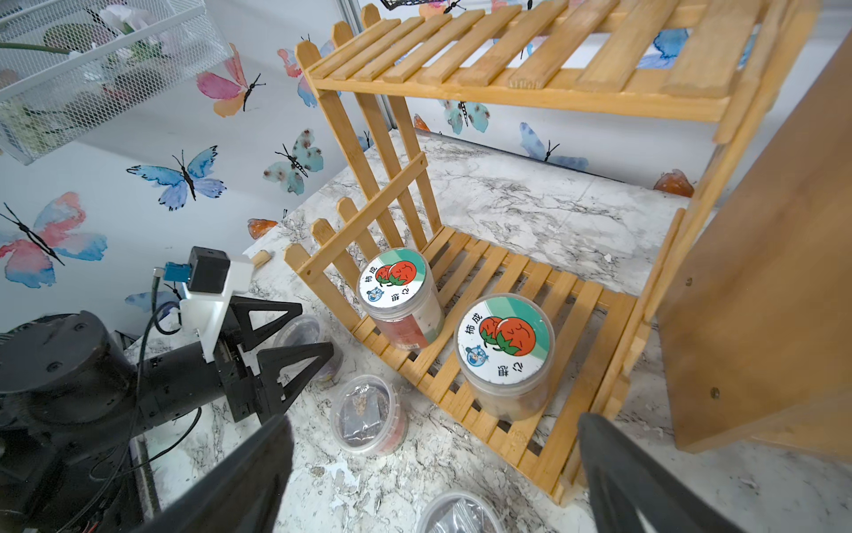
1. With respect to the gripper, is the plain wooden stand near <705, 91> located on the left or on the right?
Right.
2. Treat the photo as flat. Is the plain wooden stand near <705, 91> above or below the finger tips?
Above.
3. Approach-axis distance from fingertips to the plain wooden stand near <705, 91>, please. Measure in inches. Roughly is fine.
~2 inches.
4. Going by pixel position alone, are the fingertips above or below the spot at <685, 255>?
Below.
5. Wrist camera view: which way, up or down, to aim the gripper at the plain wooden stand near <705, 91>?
Up.
